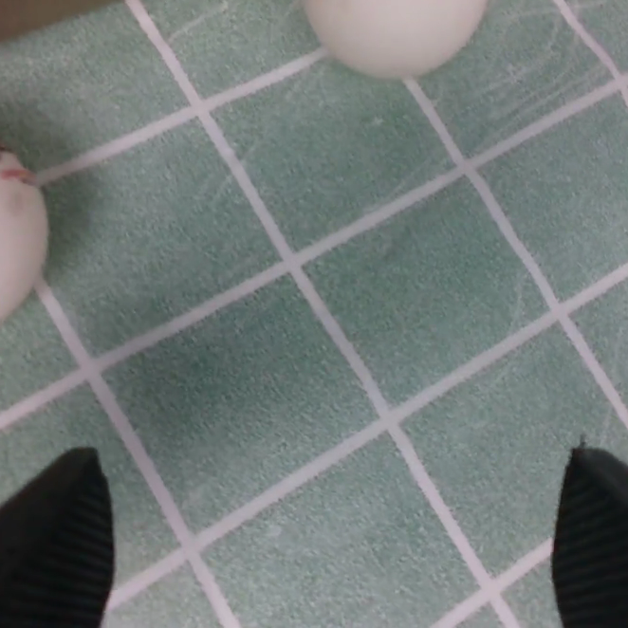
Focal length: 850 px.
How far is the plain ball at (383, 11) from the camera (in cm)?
18.0
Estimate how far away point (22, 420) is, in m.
0.161
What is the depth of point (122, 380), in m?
0.167
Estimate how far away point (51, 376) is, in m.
0.164
